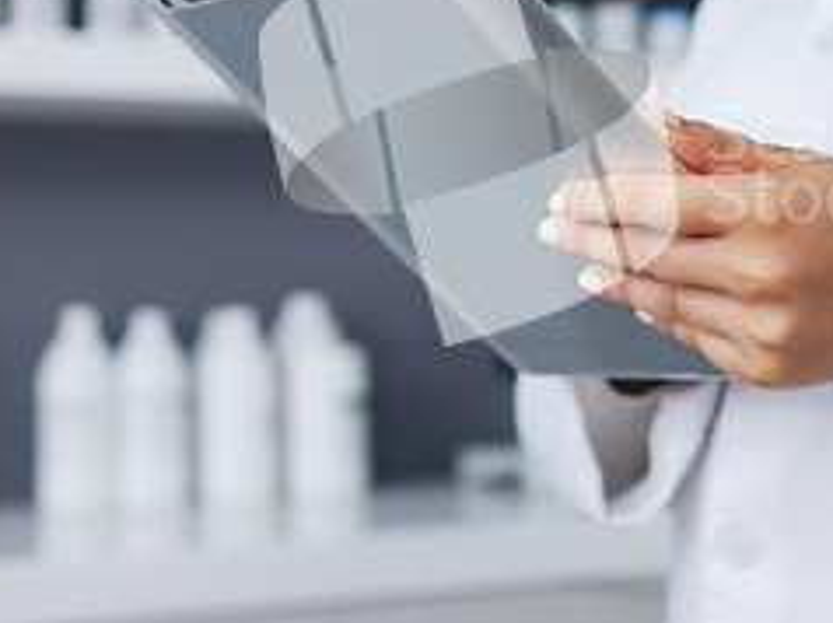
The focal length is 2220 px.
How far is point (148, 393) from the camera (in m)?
1.532
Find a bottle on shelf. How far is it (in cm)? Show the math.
Position in the image: (323, 414)
Edges: (309, 292), (334, 526)
Apparent size = √((334 - 309)² + (526 - 292)²) = 235 px
True size ≈ 16.9 cm
Depth = focal length · true size / apparent size = 2220 · 16.9 / 235 = 159.7 cm
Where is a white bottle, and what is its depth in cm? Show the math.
Position in the image: (75, 421)
Edges: (71, 519), (78, 306)
Apparent size = √((78 - 71)² + (519 - 306)²) = 213 px
True size ≈ 14.7 cm
Depth = focal length · true size / apparent size = 2220 · 14.7 / 213 = 153.2 cm
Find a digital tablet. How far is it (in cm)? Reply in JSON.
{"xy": [432, 113], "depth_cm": 84.1}
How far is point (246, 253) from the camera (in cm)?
175.6
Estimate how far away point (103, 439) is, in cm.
153.7
